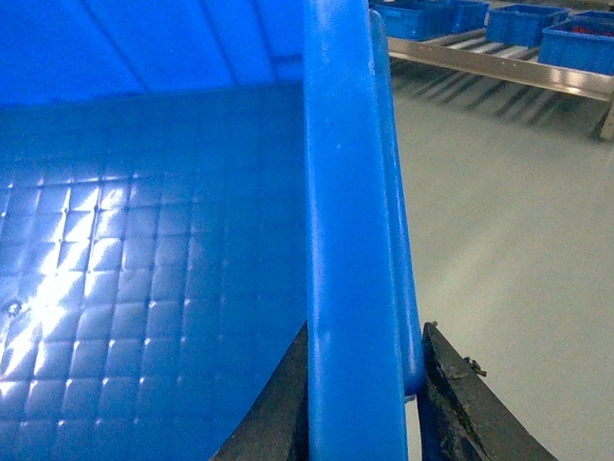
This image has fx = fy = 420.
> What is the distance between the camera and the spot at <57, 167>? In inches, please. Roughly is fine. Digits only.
11
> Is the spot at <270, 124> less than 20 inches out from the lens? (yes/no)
Yes
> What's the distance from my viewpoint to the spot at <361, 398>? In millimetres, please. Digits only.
68
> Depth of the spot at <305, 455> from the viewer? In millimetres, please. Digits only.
61
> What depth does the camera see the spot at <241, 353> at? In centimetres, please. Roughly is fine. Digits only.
23
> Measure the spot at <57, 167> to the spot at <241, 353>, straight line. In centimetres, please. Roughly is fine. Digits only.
18
